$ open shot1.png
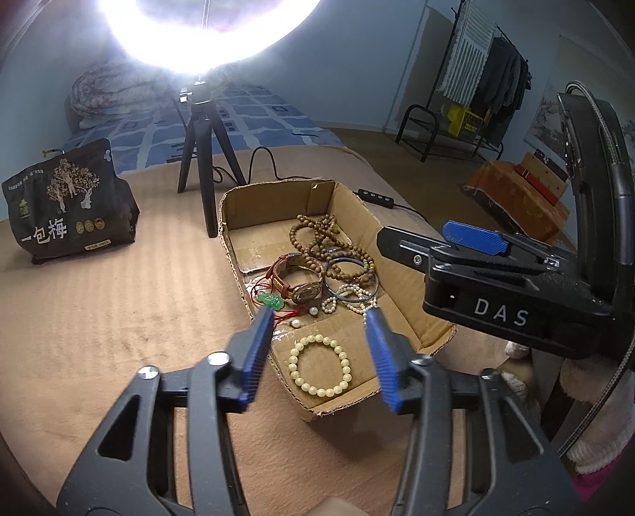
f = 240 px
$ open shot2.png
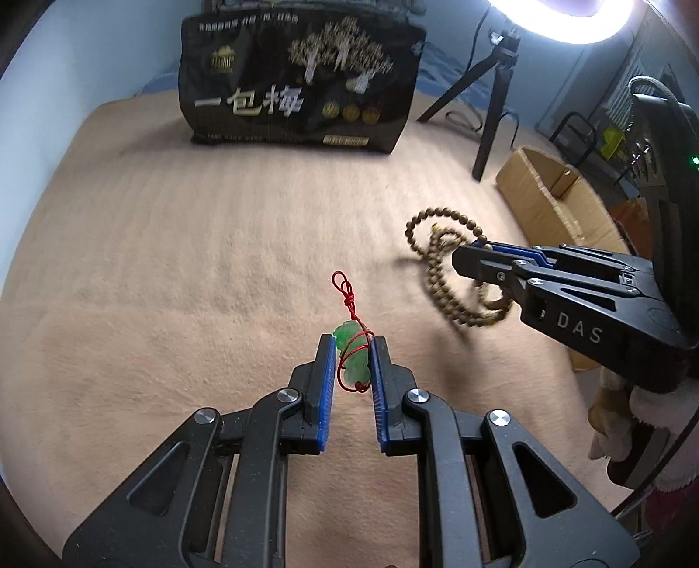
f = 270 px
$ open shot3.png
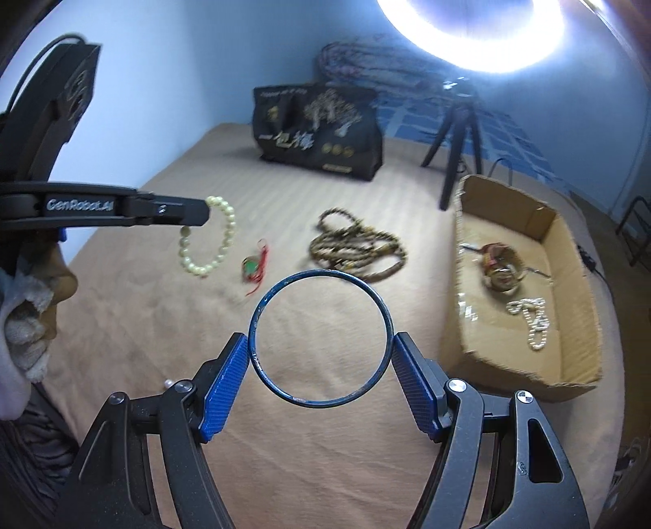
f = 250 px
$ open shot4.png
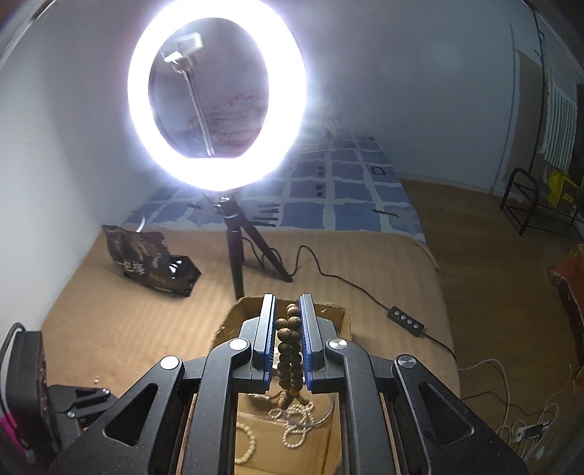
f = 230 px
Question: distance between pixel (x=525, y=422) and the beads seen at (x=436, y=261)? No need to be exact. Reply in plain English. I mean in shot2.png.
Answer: approx 15 cm

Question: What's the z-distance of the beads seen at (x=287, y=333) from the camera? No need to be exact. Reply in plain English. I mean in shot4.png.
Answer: 11 cm, roughly.

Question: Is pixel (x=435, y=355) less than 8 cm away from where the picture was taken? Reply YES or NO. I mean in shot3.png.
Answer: NO.

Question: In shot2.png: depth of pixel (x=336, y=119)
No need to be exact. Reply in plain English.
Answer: Approximately 24 cm.

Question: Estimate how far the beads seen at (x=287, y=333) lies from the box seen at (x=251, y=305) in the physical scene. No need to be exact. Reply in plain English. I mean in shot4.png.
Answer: I get 25 cm.

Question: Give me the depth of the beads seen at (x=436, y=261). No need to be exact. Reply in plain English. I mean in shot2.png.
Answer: It's about 21 cm away.

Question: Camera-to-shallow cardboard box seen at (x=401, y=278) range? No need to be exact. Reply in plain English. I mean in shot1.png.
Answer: About 27 cm.

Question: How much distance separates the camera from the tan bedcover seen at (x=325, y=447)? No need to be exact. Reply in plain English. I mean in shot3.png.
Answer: Estimated at 16 cm.

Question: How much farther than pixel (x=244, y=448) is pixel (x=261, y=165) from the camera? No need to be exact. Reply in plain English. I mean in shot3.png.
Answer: Something like 28 cm.

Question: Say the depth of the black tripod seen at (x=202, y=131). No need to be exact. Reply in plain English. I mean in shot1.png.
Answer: Its depth is about 25 cm.

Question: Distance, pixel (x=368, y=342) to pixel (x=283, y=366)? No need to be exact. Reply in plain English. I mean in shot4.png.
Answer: Roughly 27 cm in a straight line.

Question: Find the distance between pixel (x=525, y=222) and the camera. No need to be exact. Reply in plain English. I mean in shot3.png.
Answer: About 27 cm from the camera.

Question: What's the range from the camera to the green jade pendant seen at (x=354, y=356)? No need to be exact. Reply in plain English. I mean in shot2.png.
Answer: Looks like 12 cm.

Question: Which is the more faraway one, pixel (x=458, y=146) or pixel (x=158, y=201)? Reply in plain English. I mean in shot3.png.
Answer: Pixel (x=458, y=146) sits farther back.

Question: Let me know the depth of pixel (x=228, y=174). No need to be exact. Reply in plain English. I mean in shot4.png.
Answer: 26 cm from the camera.

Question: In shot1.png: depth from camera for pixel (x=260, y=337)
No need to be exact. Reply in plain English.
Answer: 9 cm, roughly.

